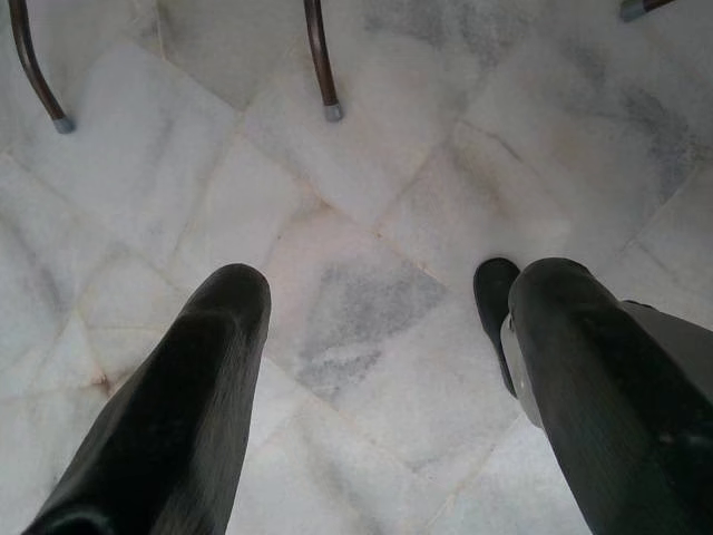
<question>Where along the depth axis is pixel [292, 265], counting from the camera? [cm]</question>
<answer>65.5 cm</answer>
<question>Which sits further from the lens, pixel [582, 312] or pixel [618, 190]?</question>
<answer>pixel [618, 190]</answer>
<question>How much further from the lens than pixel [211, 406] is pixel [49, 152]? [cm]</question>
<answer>66.9 cm</answer>
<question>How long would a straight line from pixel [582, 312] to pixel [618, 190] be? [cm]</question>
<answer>59.1 cm</answer>
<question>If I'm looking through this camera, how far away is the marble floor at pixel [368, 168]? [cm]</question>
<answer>62.9 cm</answer>
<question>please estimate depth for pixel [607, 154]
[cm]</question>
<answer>57.9 cm</answer>
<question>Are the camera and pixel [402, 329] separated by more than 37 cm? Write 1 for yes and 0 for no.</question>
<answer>1</answer>
